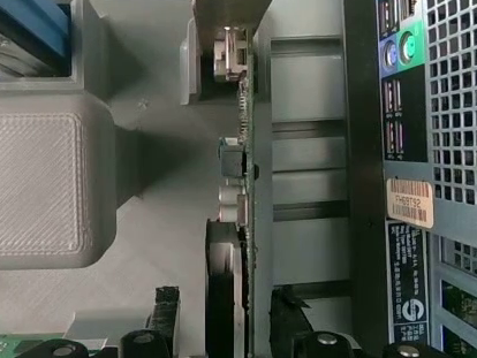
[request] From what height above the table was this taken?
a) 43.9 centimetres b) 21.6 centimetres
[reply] b) 21.6 centimetres
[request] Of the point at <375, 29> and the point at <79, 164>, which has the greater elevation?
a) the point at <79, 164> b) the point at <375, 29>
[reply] a) the point at <79, 164>
